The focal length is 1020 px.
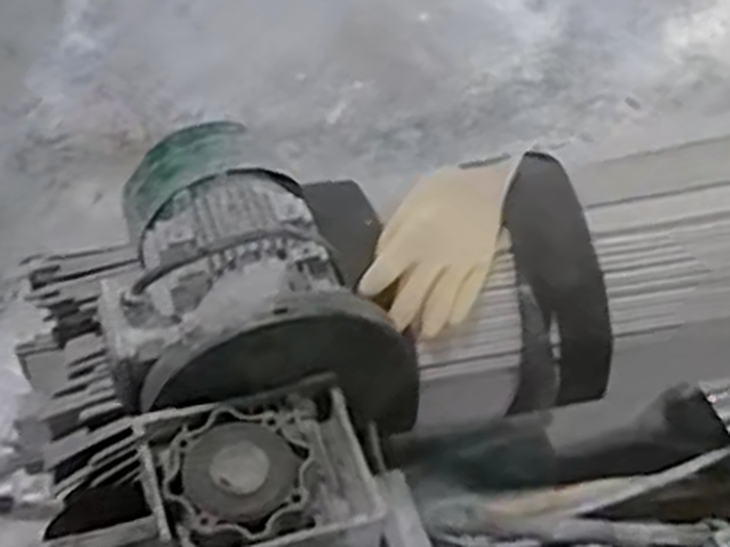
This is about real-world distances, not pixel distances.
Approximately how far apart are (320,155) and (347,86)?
0.192 metres

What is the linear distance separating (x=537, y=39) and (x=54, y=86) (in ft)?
3.335

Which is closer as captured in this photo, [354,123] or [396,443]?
[396,443]

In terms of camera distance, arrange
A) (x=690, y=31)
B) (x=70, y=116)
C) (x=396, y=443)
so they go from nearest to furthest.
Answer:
(x=396, y=443) < (x=70, y=116) < (x=690, y=31)

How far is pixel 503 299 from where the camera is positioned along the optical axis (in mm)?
945

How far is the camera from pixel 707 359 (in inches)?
47.09

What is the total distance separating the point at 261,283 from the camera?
75.6 cm

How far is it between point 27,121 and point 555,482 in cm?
137.5

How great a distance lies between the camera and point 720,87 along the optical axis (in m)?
2.124

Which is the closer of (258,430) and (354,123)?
(258,430)

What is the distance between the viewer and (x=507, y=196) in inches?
39.41

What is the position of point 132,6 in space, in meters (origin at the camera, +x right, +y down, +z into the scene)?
(-0.507, -0.583, 2.248)

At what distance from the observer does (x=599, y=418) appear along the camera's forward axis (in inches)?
47.78

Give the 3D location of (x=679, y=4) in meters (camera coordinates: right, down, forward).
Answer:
(0.720, -0.616, 2.325)

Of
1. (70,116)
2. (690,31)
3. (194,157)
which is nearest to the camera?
(194,157)

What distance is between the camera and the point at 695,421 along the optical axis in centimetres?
120.4

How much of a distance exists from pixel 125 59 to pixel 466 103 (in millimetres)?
706

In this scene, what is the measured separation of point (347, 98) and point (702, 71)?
77.3 cm

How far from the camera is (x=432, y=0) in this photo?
2.263 metres

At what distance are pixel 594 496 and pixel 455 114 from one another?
47.13 inches

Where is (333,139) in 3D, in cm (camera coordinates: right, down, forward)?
(-6.3, -26.6, 203.0)

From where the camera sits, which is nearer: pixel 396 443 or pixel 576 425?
pixel 396 443

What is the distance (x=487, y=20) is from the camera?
2240 mm
